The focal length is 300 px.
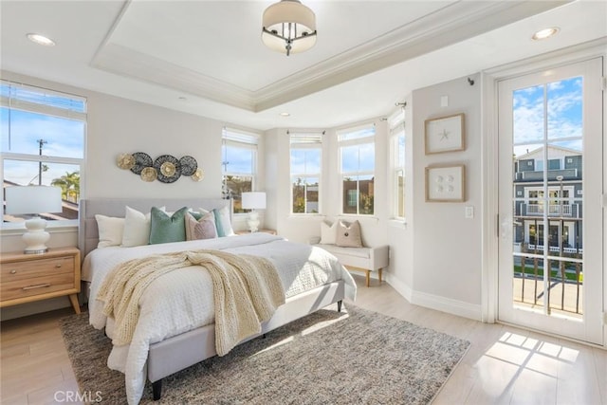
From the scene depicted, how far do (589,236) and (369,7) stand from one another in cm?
259

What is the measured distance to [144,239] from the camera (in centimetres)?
325

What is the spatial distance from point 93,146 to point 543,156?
4716 mm

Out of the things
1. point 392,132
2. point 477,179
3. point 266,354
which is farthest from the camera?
point 392,132

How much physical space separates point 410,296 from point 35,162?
442 cm

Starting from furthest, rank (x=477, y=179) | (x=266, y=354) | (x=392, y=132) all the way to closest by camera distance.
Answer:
(x=392, y=132)
(x=477, y=179)
(x=266, y=354)

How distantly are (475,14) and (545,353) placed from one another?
2683 mm

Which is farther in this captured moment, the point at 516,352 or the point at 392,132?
the point at 392,132

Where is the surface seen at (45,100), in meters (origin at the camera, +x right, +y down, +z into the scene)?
(-2.81, -1.12, 3.23)

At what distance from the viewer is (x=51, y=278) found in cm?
288

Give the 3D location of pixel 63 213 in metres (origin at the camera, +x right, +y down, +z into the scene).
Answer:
(-2.70, 0.13, 3.33)

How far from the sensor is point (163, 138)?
4062 mm

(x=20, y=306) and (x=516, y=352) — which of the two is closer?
(x=516, y=352)

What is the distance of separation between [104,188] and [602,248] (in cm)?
499

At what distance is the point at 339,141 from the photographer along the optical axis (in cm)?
504

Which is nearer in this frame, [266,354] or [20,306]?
[266,354]

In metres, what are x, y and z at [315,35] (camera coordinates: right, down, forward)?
(0.09, -1.21, 2.15)

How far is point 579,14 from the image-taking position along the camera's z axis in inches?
79.0

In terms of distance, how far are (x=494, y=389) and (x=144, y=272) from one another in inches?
95.3

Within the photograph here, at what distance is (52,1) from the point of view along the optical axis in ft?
6.58

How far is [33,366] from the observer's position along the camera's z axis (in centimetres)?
216

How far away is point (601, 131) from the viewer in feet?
7.88

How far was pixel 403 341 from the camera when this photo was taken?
8.20ft
